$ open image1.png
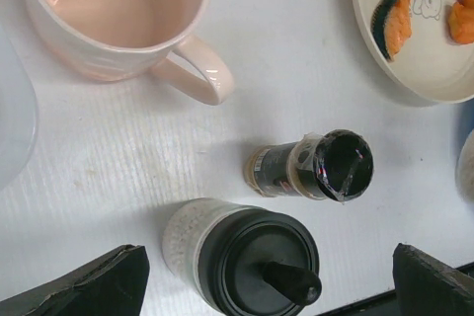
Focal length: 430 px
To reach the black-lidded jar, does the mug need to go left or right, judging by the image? right
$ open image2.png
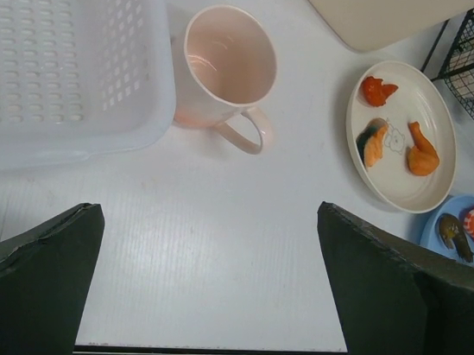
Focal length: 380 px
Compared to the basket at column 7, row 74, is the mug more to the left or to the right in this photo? right
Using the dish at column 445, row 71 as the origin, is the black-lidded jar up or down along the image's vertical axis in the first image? down
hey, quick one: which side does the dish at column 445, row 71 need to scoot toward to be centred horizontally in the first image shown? left
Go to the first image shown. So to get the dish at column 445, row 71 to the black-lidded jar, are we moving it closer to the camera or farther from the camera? closer
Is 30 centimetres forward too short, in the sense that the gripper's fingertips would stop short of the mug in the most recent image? No
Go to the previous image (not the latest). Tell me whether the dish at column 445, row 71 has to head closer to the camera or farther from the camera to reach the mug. closer
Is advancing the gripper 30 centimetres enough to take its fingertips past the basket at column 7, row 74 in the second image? Yes
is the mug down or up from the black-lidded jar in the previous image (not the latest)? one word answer up
